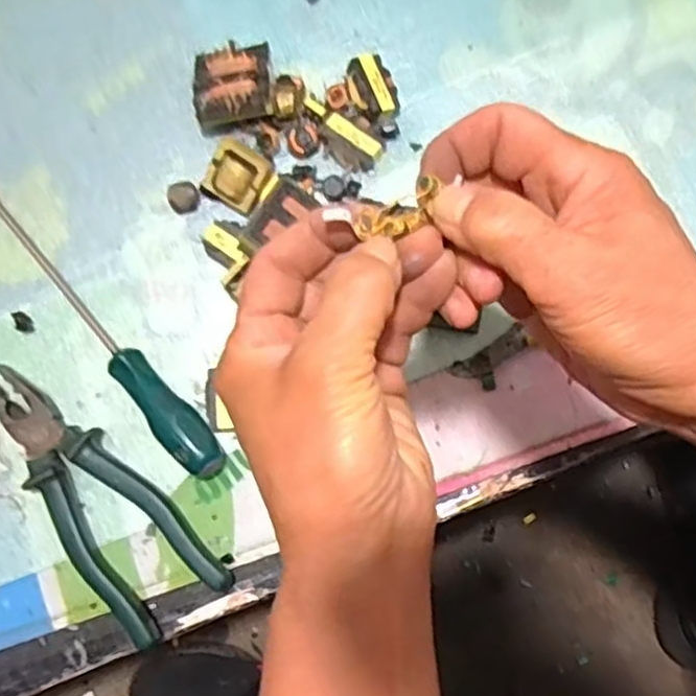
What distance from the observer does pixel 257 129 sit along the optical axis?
504 mm

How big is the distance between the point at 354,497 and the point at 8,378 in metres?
0.334

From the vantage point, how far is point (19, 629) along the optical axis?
0.465 m

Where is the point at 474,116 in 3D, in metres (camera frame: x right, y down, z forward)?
(0.044, -0.080, 0.264)

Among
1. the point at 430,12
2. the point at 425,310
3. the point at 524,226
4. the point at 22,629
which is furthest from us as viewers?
the point at 430,12

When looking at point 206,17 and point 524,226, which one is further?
point 206,17

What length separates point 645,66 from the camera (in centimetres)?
49.5

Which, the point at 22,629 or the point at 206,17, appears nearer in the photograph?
the point at 22,629

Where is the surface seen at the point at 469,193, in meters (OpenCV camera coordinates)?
(0.040, -0.051, 0.249)

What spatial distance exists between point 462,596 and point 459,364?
1.146ft

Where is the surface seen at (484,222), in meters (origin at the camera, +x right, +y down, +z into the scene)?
(0.043, -0.039, 0.235)

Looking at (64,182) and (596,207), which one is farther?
(64,182)

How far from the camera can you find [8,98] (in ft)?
1.730

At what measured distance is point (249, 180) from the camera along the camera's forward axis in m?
0.484

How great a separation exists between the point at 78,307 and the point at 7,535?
154 mm

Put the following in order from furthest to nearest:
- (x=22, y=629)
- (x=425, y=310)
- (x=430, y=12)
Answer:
1. (x=430, y=12)
2. (x=22, y=629)
3. (x=425, y=310)

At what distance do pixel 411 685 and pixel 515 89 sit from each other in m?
0.397

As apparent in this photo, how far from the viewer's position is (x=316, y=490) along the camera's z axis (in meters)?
0.227

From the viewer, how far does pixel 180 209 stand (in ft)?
1.632

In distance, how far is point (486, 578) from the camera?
72.0cm

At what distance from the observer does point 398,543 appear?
9.32 inches

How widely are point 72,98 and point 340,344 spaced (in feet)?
1.276

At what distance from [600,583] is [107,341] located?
0.521 meters
